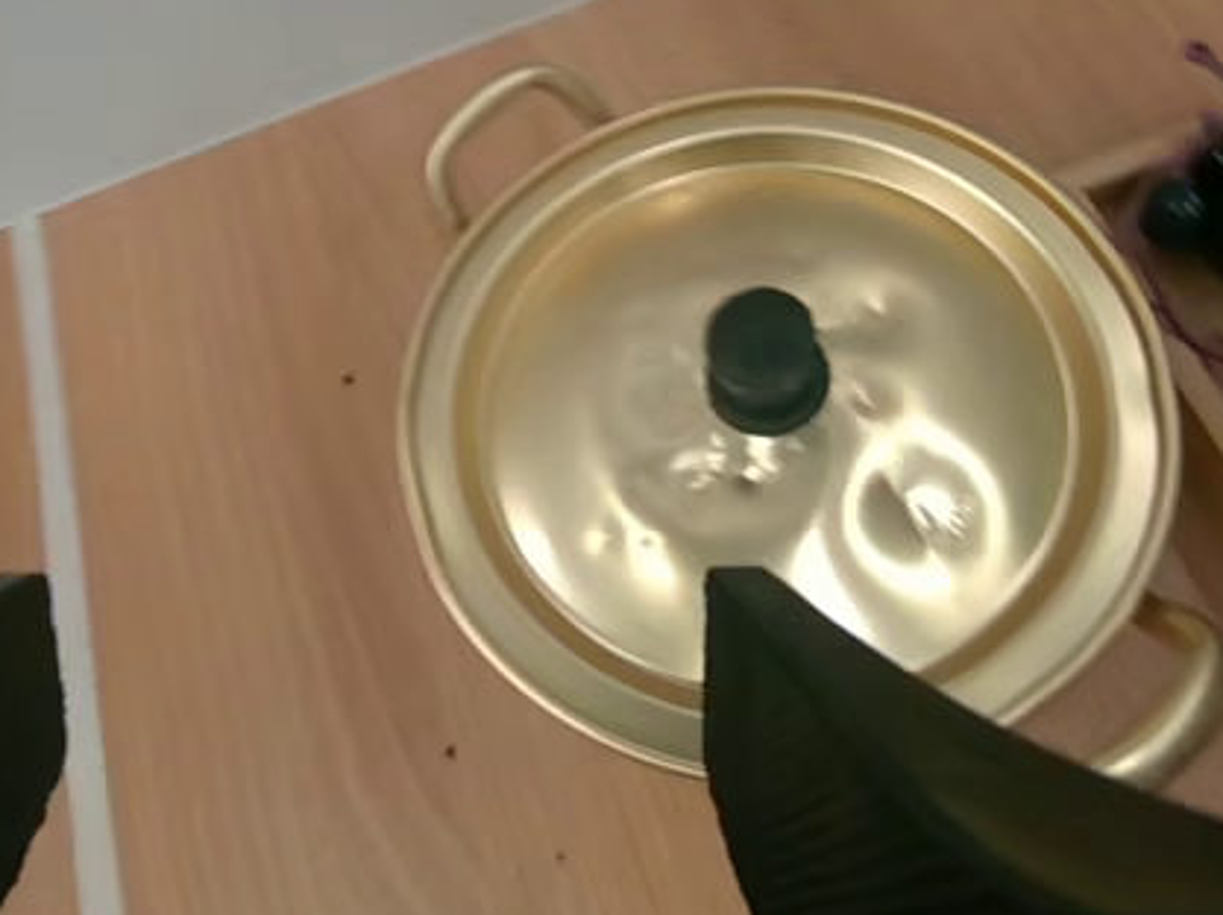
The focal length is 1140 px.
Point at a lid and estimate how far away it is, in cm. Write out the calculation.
Position in the image: (834, 491)
Opposite edges: (405, 484), (1160, 359)
Span in pixels = √((1160 − 405)² + (484 − 359)²) = 765 px
Actual span ≈ 16.5 cm
Distance from the camera = focal length × actual span / span in pixels = 1140 × 16.5 / 765 = 24.6 cm
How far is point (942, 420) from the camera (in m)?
0.243
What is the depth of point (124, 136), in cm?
41.2
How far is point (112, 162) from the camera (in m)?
0.423
